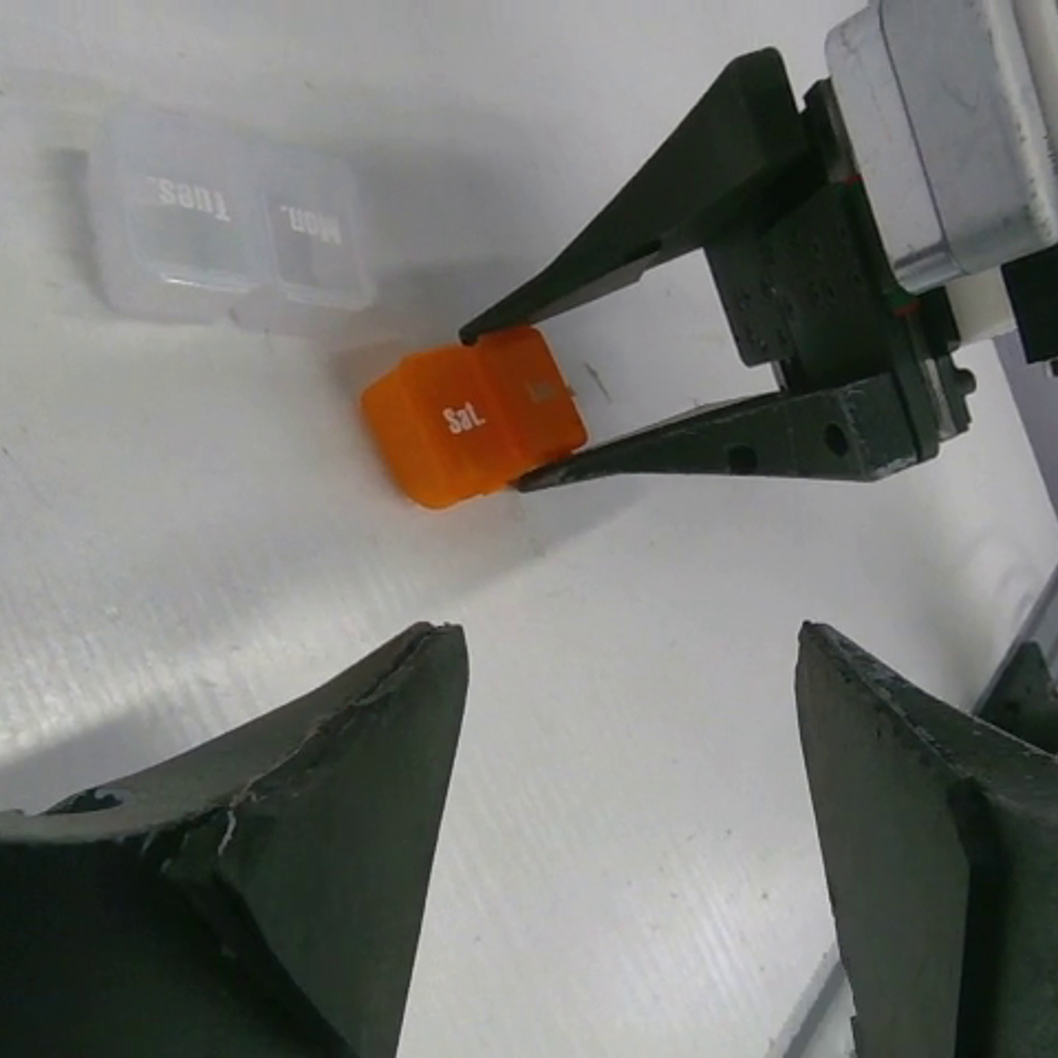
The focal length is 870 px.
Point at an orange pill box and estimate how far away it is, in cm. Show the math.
Position in the image: (463, 419)
Opposite edges: (439, 350), (507, 486)
Apparent span = sqrt((507 - 439)**2 + (486 - 350)**2) = 152 px
Physical span ~ 4.0 cm
Distance from the camera = focal length * physical span / apparent span = 870 * 4.0 / 152 = 22.9 cm
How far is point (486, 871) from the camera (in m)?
0.226
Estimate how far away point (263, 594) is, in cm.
20.0
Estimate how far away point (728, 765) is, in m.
0.310
